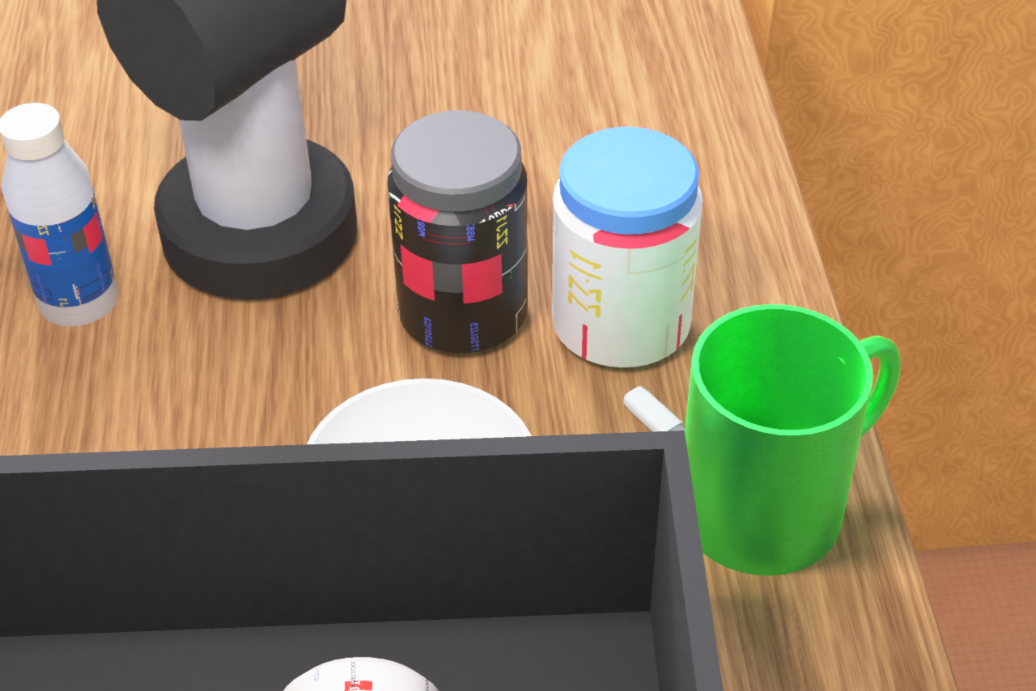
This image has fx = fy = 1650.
Compared with the plug at (651, 411), is the mug at (774, 473) closer to the camera? Reply YES or NO.
YES
From this vantage point, how far off is point (952, 60), in cm? A rough figure will do. Spell it out.
one hundred thirty-seven centimetres
How far does the camera sit from point (937, 318), in cm? A rough figure will do. Spell it out.
one hundred fifty-nine centimetres
dist the plug at (651, 411) to the mug at (774, 473), in cm? A rough figure will do. Spell it out.
thirteen centimetres
